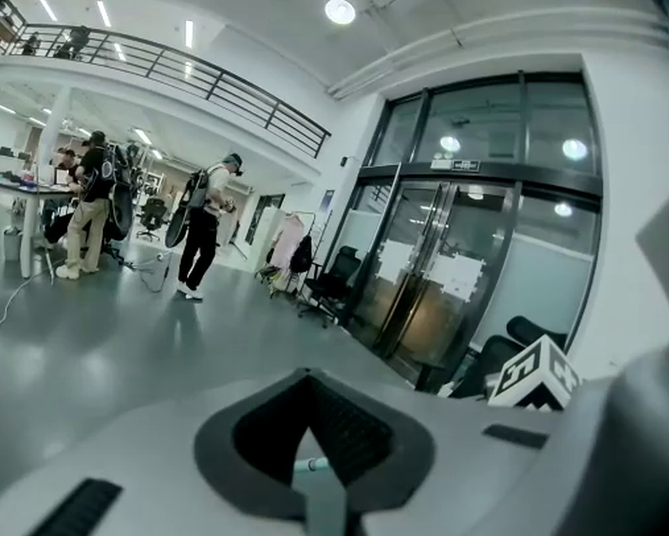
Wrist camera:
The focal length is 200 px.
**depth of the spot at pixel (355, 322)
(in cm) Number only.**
311.7

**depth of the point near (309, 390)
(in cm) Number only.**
8.9

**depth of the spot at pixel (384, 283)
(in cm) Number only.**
297.1

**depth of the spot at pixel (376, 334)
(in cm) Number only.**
281.4

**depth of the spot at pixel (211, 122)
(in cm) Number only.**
251.6

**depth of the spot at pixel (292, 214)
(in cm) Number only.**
372.6

